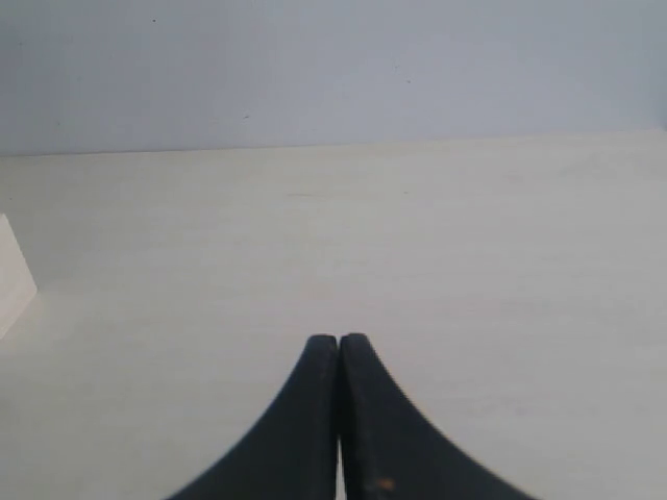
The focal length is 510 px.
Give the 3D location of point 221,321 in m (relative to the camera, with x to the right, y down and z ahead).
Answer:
(-0.086, 0.072, 0.402)

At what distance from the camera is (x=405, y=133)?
2.270 ft

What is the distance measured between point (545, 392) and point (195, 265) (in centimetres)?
30.4

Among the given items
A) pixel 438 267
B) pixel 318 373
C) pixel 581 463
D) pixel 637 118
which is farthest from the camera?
pixel 637 118

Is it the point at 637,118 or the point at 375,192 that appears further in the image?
the point at 637,118

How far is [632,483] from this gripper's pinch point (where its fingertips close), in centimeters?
24.9

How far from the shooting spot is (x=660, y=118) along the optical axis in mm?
679

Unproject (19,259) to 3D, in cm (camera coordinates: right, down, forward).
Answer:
(-25.3, 2.5, 42.0)

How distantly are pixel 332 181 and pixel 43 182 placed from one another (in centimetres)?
35.2

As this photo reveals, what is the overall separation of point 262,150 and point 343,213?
0.671 feet

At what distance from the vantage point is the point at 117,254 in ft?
1.60

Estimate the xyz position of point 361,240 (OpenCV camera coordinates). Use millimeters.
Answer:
(29, 10, 495)

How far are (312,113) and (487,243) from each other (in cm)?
30.8

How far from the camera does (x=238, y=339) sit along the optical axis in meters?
0.39

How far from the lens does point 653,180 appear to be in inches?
22.77

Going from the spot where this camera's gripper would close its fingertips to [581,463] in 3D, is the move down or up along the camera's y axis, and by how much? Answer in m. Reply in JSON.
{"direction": "down", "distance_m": 0.098}

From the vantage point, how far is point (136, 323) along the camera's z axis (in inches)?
15.95

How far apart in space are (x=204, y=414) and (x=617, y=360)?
0.912 feet

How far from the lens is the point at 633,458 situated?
29.2cm

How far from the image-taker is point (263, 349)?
0.38 metres

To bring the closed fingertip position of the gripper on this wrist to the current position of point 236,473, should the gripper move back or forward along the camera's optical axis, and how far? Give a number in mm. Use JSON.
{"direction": "back", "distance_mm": 54}

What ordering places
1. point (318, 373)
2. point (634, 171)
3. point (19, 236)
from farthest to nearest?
point (634, 171), point (19, 236), point (318, 373)

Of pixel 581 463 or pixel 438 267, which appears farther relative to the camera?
pixel 438 267

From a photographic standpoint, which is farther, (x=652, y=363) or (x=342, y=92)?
(x=342, y=92)

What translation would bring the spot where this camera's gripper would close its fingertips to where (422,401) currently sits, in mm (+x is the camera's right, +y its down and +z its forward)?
(57, 77, 211)

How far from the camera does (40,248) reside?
0.50 metres

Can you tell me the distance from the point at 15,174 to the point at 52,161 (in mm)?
46
